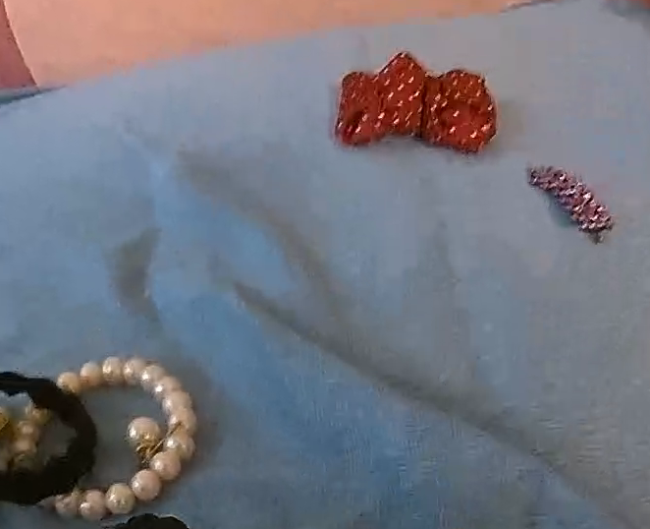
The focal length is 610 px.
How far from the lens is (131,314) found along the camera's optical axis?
0.256 meters

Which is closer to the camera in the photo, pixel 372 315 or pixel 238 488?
pixel 238 488

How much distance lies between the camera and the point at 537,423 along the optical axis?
0.191 meters

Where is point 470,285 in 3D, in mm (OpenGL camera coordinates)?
(61, -7, -248)

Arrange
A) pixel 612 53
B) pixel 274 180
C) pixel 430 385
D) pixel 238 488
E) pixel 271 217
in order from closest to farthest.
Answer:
pixel 238 488 → pixel 430 385 → pixel 271 217 → pixel 274 180 → pixel 612 53

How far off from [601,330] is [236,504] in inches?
6.07

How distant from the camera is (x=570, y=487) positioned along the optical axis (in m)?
0.169

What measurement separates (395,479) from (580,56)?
409mm

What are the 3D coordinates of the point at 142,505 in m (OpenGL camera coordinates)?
(-0.057, -0.077, -0.177)

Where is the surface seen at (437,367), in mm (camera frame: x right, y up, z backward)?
(41, -35, -214)

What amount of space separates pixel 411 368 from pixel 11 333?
0.602 feet

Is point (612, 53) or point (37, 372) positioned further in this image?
point (612, 53)

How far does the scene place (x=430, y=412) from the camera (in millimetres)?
198

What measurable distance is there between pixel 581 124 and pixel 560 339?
0.194 metres

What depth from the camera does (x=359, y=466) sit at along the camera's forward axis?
0.183 metres

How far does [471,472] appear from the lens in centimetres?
17.8

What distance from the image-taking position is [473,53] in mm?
462

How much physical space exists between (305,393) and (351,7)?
0.479 meters

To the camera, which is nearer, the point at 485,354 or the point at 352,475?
the point at 352,475

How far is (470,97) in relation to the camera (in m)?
0.333

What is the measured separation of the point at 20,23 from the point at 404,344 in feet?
1.832

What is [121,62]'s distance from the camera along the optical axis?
0.583 metres

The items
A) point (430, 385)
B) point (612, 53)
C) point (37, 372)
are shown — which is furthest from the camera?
point (612, 53)
